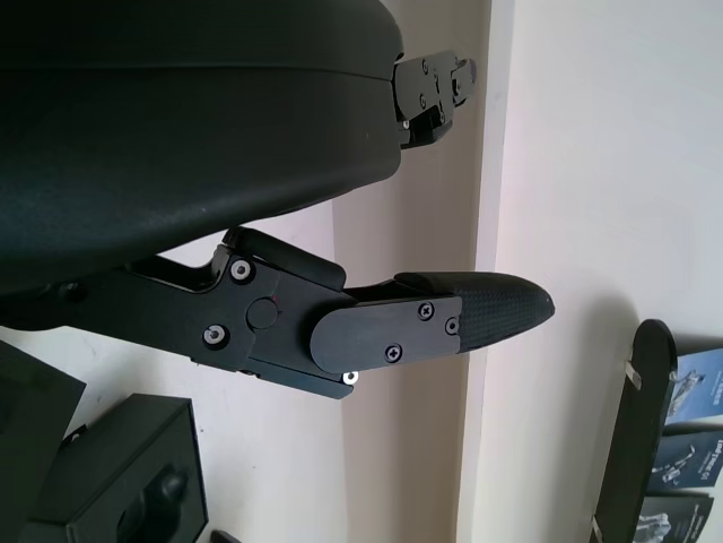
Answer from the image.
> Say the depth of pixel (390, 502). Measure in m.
The camera is separated from pixel (390, 502) by 0.524m.
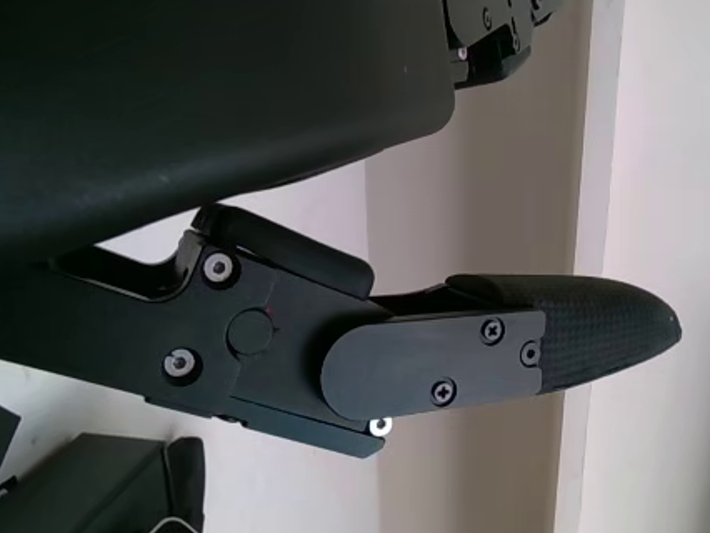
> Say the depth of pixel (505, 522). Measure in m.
The camera is separated from pixel (505, 522) by 0.488m.
